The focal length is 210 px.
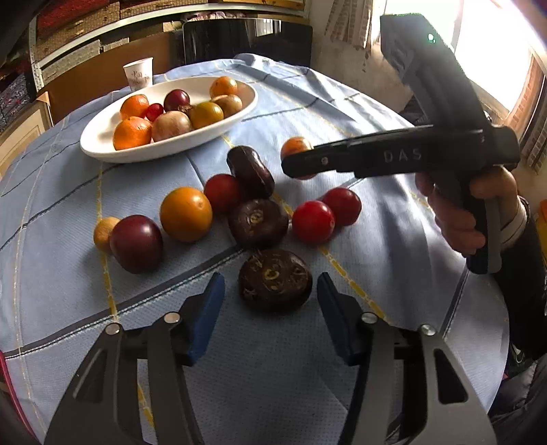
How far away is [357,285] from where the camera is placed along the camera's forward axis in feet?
0.440

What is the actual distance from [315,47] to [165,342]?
1.891m

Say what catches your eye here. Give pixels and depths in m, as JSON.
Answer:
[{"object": "blue checked tablecloth", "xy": [391, 116], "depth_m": 0.329}, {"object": "dark brown flattish fruit", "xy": [275, 284], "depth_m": 0.113}, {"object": "white oval bowl", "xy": [103, 137], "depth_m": 0.211}]

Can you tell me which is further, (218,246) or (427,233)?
(427,233)

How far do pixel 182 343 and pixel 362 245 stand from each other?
0.144 m

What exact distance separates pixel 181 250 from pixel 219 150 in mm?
124

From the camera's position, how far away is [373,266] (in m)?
0.144

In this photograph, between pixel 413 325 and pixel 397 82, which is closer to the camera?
pixel 413 325

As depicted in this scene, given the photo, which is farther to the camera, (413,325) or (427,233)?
(427,233)

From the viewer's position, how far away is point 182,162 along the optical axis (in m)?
0.200

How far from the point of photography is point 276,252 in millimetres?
124

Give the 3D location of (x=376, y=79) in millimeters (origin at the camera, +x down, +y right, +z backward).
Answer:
(-1018, 742, -1065)

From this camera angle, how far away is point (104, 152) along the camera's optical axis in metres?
0.149

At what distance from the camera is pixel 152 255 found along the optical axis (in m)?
0.119

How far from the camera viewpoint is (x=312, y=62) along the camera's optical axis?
1315 millimetres

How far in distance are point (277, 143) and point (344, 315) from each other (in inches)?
8.10

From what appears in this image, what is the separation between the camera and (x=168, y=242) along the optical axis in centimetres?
14.5

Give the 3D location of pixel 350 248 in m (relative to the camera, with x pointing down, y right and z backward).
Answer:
(0.018, 0.063, -0.155)
